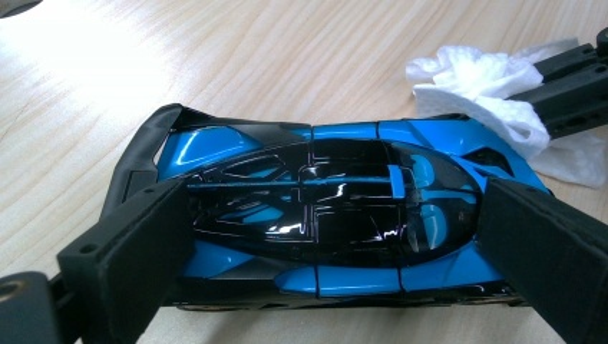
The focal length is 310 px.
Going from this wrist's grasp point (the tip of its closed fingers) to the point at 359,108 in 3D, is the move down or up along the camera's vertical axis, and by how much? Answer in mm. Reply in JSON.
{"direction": "up", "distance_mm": 39}

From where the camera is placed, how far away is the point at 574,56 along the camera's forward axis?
0.116 m

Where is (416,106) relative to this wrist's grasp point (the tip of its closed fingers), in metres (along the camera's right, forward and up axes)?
(0.038, 0.018, 0.035)

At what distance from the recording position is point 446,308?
0.356 ft

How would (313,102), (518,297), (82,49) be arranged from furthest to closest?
(82,49), (313,102), (518,297)

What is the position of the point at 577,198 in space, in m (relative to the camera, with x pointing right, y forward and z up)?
(0.113, 0.128, -0.011)

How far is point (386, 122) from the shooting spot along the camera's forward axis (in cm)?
11.8

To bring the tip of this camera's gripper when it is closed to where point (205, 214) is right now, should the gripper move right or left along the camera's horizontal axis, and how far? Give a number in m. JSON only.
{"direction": "left", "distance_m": 0.038}

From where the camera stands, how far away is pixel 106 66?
170mm

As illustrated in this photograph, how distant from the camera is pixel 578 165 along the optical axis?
0.136 meters

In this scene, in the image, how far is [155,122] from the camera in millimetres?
108

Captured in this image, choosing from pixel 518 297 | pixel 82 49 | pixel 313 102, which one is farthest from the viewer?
pixel 82 49

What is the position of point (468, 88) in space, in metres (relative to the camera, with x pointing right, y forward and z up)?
(0.064, 0.121, 0.033)

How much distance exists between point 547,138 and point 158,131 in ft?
0.448

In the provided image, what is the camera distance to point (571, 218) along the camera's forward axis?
0.062m

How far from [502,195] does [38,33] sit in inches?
9.90

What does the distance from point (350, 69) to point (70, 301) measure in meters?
0.152

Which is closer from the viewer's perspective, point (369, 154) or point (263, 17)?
point (369, 154)

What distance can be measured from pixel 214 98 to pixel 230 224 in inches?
3.42

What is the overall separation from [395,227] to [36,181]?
0.498 ft

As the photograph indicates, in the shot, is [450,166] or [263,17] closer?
[450,166]

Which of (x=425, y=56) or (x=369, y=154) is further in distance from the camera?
(x=425, y=56)

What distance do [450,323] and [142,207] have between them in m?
0.104

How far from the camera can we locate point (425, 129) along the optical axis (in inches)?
4.55

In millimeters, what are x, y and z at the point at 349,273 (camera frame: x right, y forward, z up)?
(13, 91, -30)

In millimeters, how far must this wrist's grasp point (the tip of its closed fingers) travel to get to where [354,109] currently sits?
57

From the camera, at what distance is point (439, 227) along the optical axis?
0.095 meters
